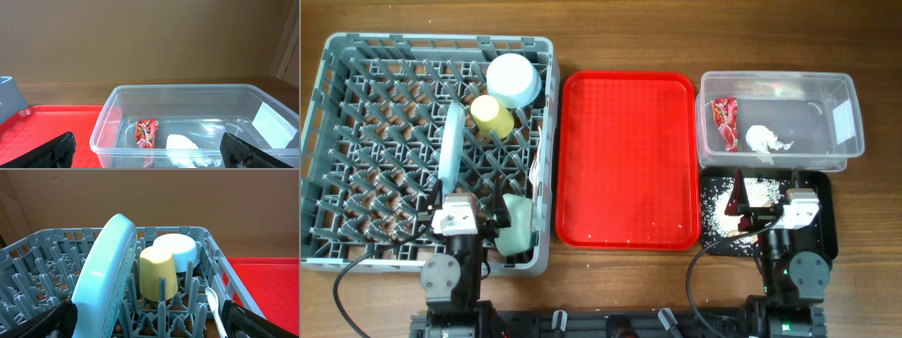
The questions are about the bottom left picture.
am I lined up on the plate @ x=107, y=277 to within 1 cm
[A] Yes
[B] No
[B]
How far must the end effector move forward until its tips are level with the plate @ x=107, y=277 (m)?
0.020 m.
